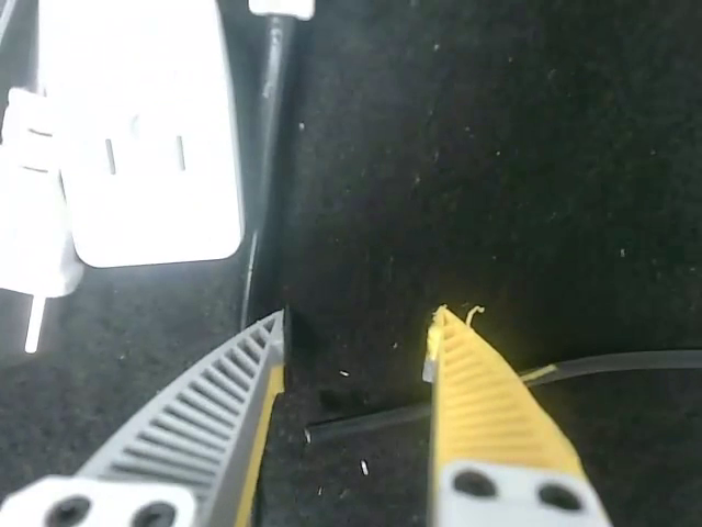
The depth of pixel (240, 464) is 88 mm.
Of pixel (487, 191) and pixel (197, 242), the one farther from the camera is pixel (487, 191).
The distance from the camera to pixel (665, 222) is 125 mm.
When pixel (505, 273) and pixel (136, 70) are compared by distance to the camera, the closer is pixel (136, 70).
